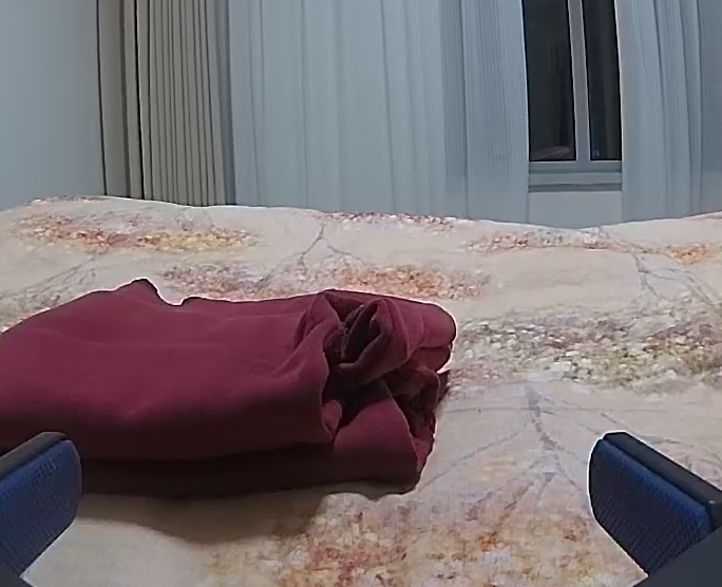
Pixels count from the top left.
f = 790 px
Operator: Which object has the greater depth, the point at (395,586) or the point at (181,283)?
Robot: It would be the point at (181,283).
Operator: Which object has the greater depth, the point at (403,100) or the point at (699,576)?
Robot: It would be the point at (403,100).
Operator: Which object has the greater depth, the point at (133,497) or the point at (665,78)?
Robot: It would be the point at (665,78).
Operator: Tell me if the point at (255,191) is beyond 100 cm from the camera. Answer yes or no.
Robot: Yes
